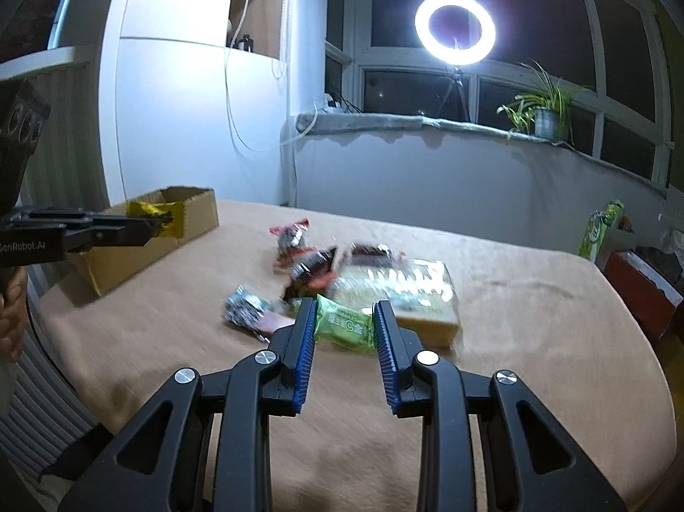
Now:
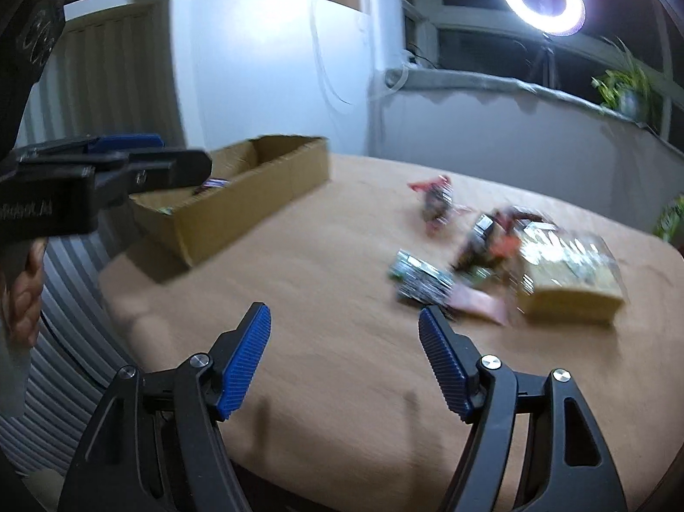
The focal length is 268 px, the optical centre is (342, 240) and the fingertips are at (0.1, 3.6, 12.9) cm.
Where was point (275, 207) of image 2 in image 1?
[168, 249]
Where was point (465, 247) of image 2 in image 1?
[289, 281]
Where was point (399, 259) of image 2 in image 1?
[236, 291]
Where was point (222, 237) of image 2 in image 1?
[124, 273]
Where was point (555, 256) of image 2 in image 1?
[373, 286]
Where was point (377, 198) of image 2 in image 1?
[247, 240]
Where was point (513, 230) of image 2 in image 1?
[339, 265]
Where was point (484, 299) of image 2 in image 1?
[288, 324]
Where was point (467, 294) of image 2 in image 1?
[276, 320]
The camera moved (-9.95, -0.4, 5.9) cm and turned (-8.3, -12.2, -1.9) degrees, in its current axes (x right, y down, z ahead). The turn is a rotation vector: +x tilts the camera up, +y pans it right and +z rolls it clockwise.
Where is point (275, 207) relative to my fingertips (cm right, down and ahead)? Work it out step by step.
Same point in image 1: (168, 249)
Lens distortion: too large to triangulate
Estimated depth ≈ 31.0 cm
Right of the camera ≈ -7.9 cm
Down from the camera ≈ -3.9 cm
Offset = (right, down, depth) - fingertips = (-7.9, -3.9, 31.0) - (0.1, 3.6, 12.9) = (-8.0, -7.5, 18.1) cm
Between the fingers? no
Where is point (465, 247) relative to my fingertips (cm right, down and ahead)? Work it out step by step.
Same point in image 1: (289, 281)
Lens distortion: too large to triangulate
Estimated depth ≈ 20.5 cm
Right of the camera ≈ 10.2 cm
Down from the camera ≈ 0.6 cm
Offset = (right, down, depth) - fingertips = (10.2, 0.6, 20.5) - (0.1, 3.6, 12.9) = (10.1, -3.0, 7.6) cm
Between the fingers? no
